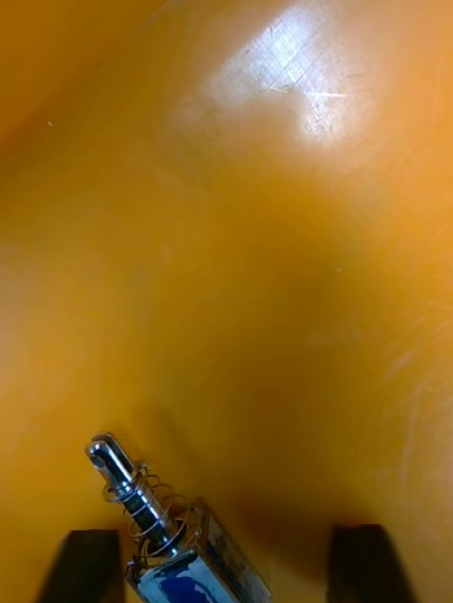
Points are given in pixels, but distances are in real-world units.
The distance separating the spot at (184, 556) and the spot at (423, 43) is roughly 3.7 inches.
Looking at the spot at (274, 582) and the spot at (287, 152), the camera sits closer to the spot at (287, 152).
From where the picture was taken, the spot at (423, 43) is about 3.1 inches away.
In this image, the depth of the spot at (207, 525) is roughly 3.8 inches.
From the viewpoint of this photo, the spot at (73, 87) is 3.3 inches away.
